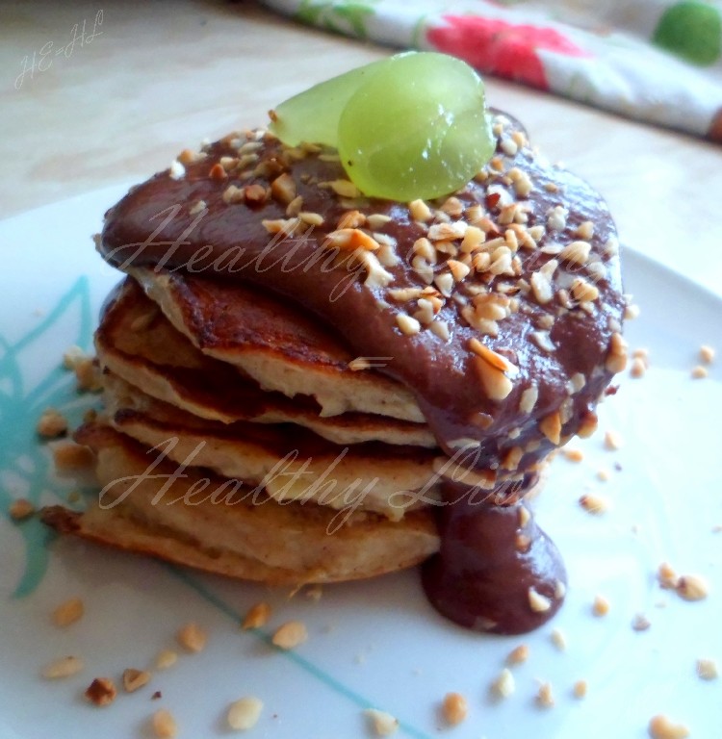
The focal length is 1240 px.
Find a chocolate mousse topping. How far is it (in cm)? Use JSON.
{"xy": [430, 313], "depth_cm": 18.8}
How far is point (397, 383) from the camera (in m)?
0.188
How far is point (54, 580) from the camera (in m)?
0.205
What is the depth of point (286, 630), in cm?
20.2
